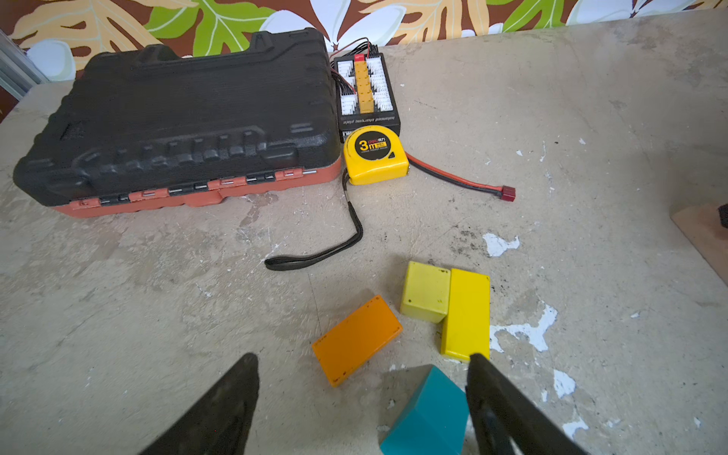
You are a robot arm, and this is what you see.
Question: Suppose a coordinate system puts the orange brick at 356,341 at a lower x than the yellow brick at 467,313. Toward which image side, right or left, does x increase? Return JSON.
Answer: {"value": "right"}

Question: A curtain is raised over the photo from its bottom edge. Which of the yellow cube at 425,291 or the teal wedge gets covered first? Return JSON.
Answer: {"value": "the teal wedge"}

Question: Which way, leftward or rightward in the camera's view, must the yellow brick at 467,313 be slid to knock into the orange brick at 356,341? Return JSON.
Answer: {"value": "leftward"}

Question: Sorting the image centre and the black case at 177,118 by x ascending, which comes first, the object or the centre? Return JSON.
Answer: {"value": "the object"}

